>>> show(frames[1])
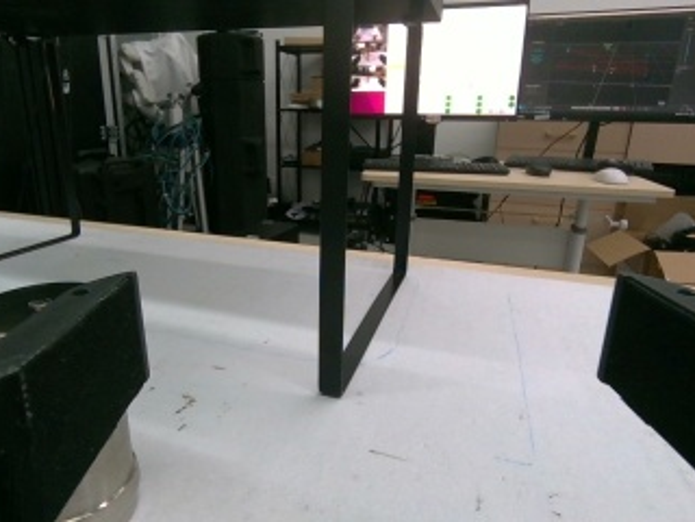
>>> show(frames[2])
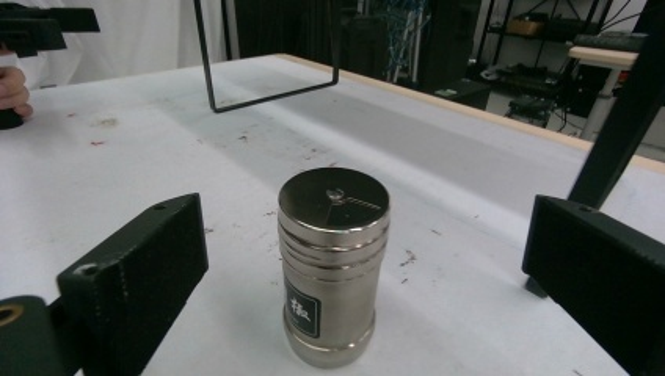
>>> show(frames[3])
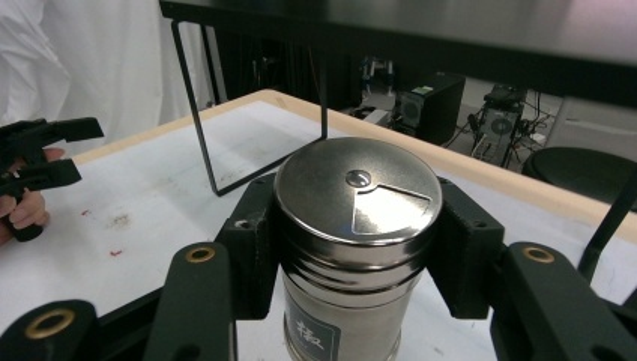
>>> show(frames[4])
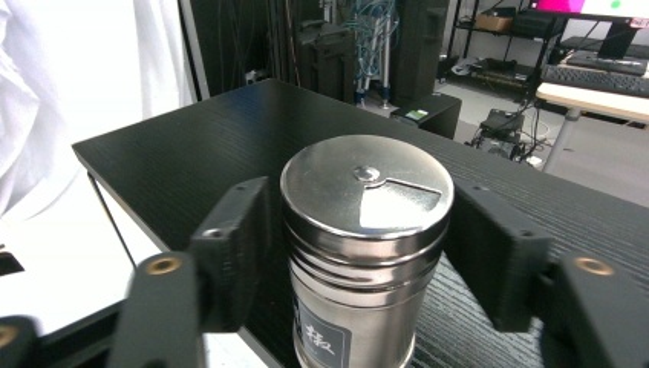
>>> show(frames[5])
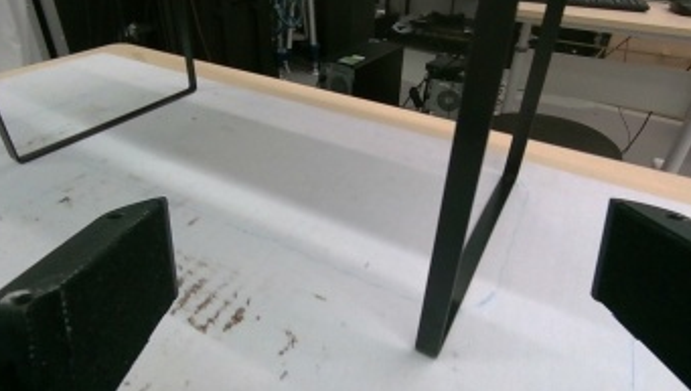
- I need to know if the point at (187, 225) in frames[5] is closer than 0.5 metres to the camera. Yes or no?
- Yes.
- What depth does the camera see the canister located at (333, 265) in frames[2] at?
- 0.11 metres from the camera.
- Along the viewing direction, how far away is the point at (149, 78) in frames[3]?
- That's 1.62 metres.
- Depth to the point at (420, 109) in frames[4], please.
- Close to 1.62 metres.
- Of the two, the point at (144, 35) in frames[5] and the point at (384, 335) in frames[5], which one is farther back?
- The point at (144, 35) in frames[5] is farther.
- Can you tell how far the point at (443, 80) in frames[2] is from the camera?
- 2.38 metres, roughly.
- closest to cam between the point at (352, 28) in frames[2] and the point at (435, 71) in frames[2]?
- Closer: the point at (352, 28) in frames[2]
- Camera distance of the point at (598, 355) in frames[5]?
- Close to 0.23 metres.
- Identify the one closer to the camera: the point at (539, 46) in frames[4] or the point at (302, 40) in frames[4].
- Looks like the point at (302, 40) in frames[4].
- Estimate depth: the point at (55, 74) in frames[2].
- I'd say 1.39 metres.
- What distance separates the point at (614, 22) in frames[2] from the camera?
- 2.33 metres from the camera.
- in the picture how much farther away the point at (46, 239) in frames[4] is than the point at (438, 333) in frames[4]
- The gap is 1.20 metres.
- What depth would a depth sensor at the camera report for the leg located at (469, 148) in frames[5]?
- The leg located at (469, 148) in frames[5] sits about 0.16 metres away.
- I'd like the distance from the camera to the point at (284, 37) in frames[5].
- Close to 2.32 metres.
